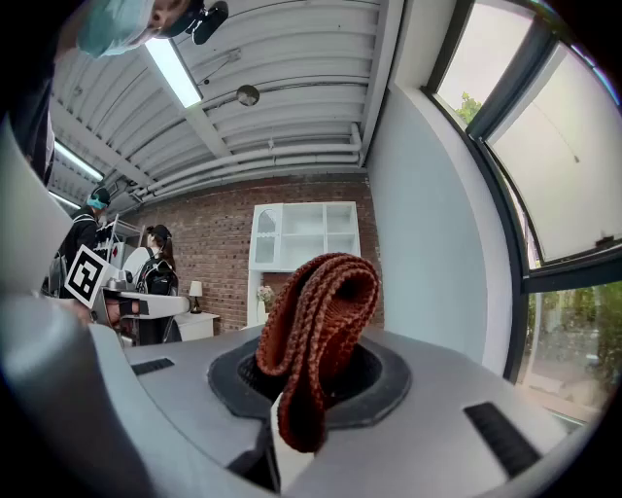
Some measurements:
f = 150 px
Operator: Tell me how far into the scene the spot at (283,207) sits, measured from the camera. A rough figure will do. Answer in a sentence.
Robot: Relative to the camera, the spot at (283,207) sits at a depth of 1.43 m.
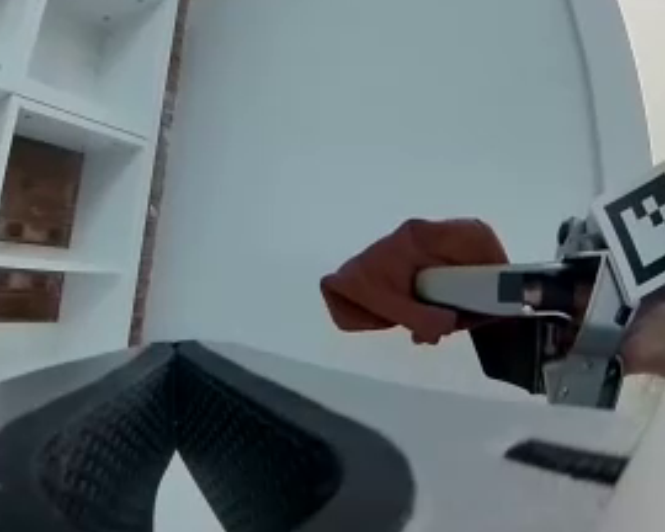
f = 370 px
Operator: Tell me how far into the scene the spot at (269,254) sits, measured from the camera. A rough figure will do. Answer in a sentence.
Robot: Relative to the camera, the spot at (269,254) sits at a depth of 0.91 m.
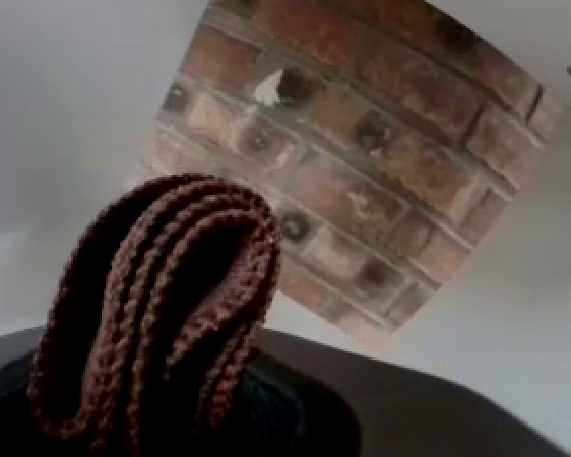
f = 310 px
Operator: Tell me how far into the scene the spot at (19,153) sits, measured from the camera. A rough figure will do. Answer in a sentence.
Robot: Relative to the camera, the spot at (19,153) sits at a depth of 0.09 m.
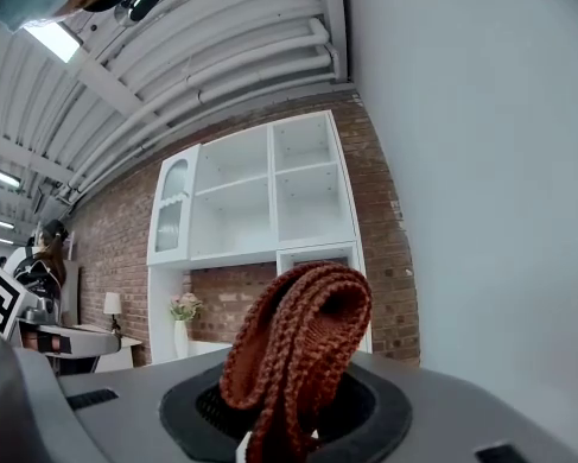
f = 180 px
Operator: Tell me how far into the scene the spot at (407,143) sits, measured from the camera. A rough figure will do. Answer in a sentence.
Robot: Relative to the camera, the spot at (407,143) sits at a depth of 0.72 m.
